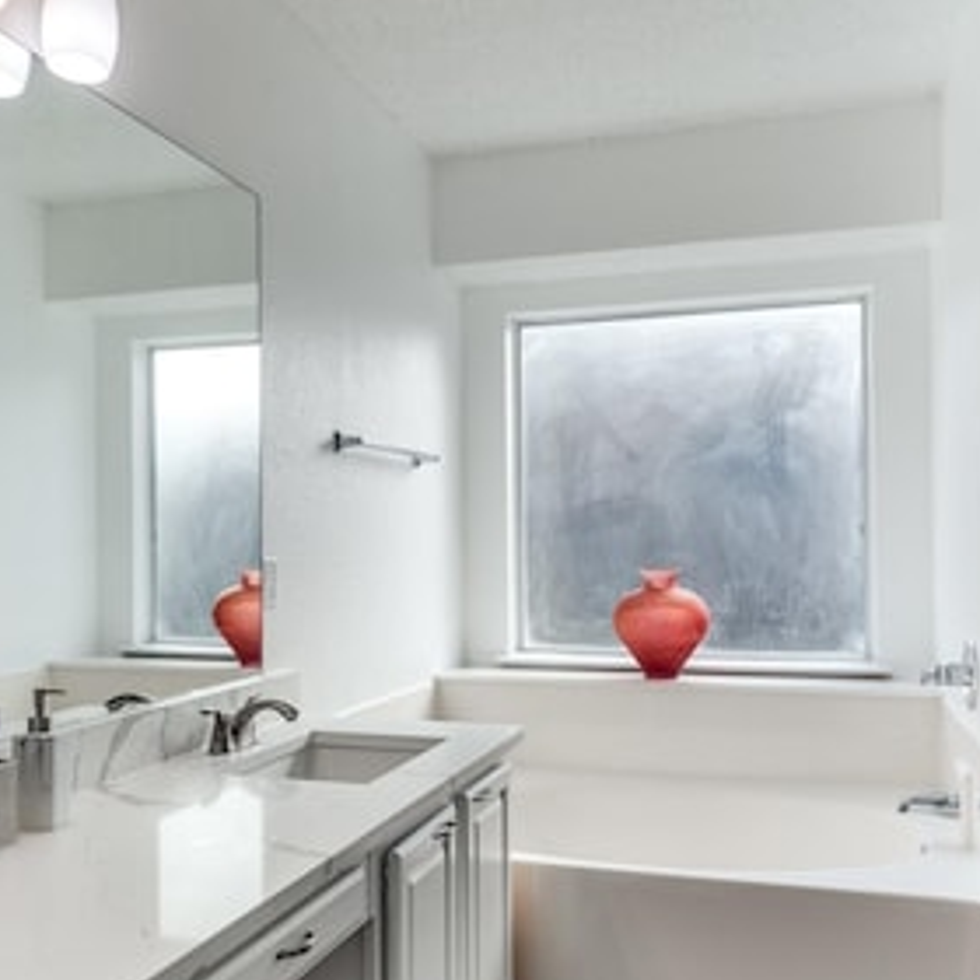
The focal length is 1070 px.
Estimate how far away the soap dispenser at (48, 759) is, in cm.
156.5
